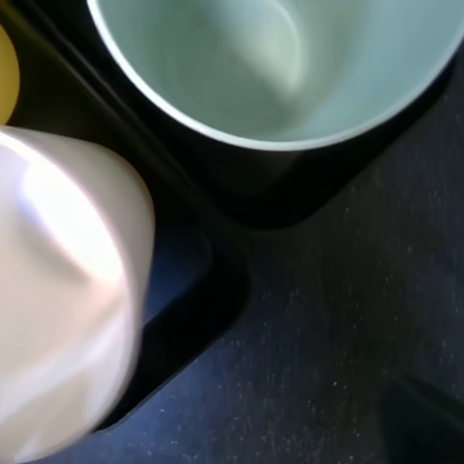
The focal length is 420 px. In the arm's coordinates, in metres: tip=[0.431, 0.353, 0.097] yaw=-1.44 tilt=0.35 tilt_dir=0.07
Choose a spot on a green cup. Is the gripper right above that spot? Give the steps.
Green cup: pixel (280, 75)
Going straight down, the gripper lands at: (175, 295)
Gap right in the picture ≈ 0.039 m
Gap up in the picture ≈ 0.088 m
Picture right, in the arm's axes = (cos(yaw), sin(yaw)) = (cos(-1.44), sin(-1.44)) = (0.130, -0.991)
Picture up, in the arm's axes = (-sin(yaw), cos(yaw)) = (0.991, 0.130)
Move = gap right * picture right + gap up * picture up = 0.039 * (0.130, -0.991) + 0.088 * (0.991, 0.130) = (0.092, -0.027) m
Target = tip + move = (0.431, 0.353) + (0.092, -0.027) = (0.523, 0.326) m
Length of the move = sqrt(0.092^2 + (-0.027)^2) = 0.096 m
Lined up (within 0.02 m)? 0.096 >= 0.02, so no
